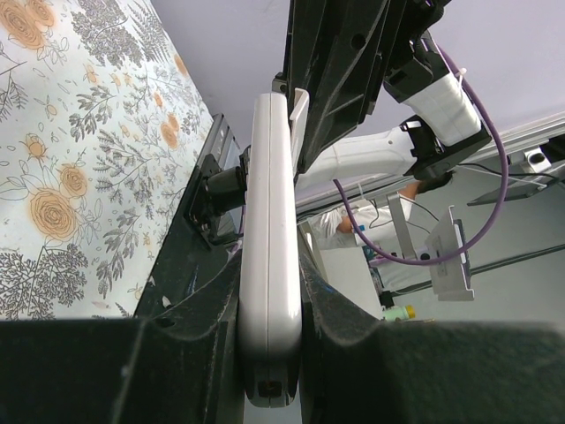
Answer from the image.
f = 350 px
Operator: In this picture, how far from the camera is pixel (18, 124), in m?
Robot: 0.256 m
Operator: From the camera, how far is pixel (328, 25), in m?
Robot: 0.202 m
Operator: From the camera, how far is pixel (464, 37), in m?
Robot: 0.671 m
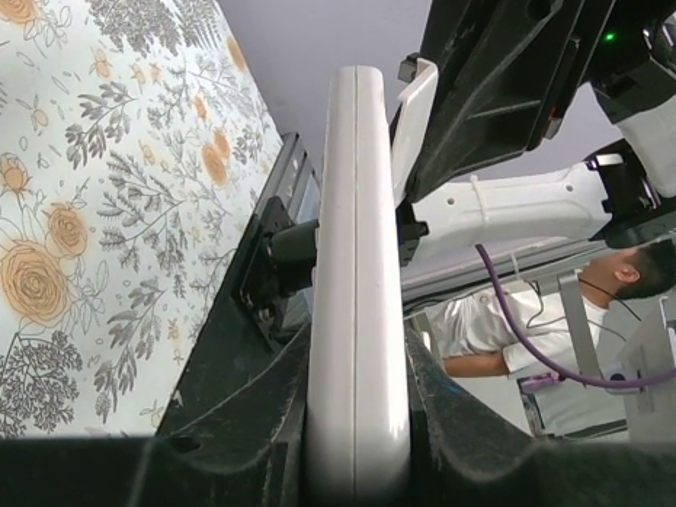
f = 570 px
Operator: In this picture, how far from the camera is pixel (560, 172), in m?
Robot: 0.541 m
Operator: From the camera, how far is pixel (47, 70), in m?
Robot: 0.334 m
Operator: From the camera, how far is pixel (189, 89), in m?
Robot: 0.515 m
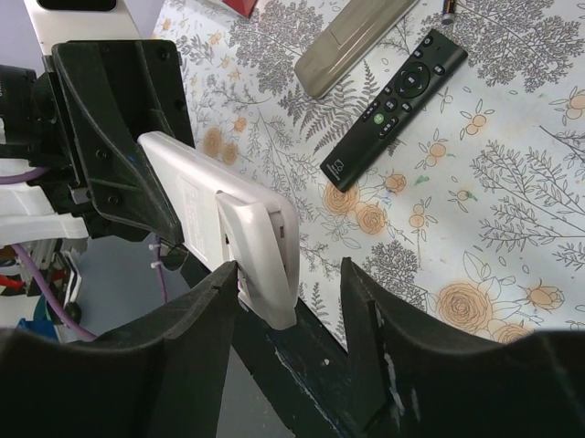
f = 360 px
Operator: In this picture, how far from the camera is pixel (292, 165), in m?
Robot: 0.392 m
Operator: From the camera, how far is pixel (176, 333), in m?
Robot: 0.075 m
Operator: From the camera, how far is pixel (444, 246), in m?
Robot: 0.289 m
